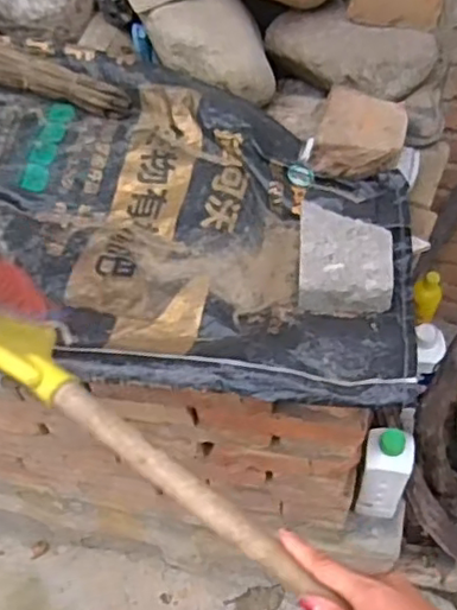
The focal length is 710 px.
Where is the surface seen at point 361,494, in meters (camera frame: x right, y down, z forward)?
(0.234, 0.334, 1.208)

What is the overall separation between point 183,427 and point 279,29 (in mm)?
603

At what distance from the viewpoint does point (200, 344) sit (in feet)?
2.64

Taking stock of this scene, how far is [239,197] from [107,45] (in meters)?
0.33

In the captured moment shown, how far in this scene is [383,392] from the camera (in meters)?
0.73

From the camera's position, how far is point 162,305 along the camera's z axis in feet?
2.77

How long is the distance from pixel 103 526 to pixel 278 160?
0.83 metres

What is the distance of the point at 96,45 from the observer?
1.11m

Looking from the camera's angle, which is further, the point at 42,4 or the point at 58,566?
the point at 58,566

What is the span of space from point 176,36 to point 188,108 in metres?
0.10

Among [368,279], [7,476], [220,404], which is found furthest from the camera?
[7,476]

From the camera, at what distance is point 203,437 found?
1051 millimetres

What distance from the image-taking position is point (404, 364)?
75.3 cm

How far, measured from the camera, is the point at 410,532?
145.3 cm

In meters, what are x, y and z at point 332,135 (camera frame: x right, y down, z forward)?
(0.140, -0.216, 0.970)

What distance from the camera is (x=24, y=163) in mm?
986

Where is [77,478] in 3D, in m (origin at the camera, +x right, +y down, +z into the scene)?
(-0.277, 0.327, 1.330)

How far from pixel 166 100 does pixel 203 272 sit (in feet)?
0.93

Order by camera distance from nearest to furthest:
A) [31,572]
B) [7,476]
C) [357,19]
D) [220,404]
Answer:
[220,404] < [357,19] < [7,476] < [31,572]

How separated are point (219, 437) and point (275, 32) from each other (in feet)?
1.97

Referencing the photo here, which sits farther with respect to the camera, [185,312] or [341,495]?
[341,495]

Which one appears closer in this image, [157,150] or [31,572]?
[157,150]

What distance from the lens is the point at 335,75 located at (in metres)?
1.06
